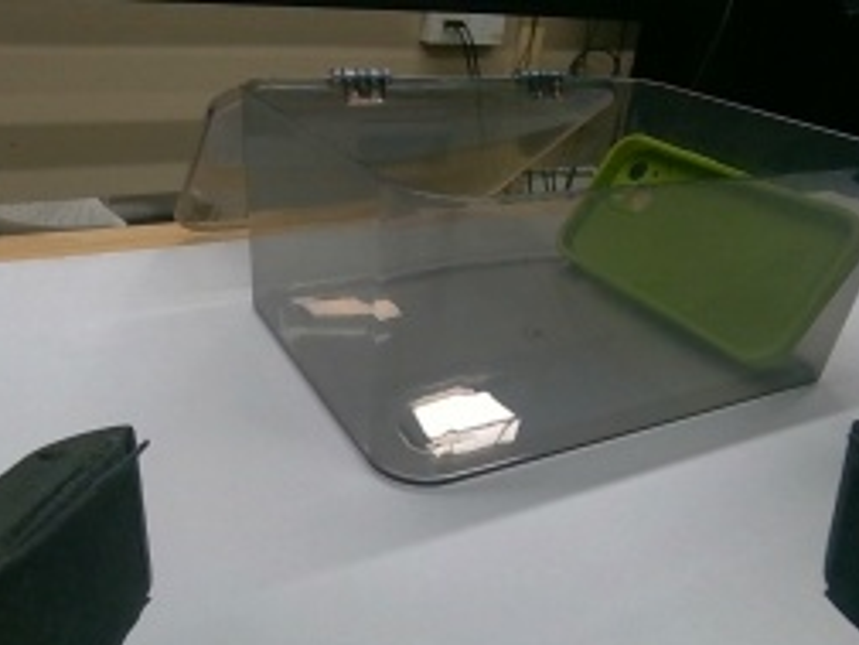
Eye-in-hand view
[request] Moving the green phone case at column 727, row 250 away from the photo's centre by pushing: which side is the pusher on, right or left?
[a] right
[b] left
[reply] [b]
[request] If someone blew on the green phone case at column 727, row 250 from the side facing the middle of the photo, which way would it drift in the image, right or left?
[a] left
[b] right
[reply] [b]
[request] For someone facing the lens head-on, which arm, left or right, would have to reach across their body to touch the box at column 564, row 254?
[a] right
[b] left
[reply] [a]
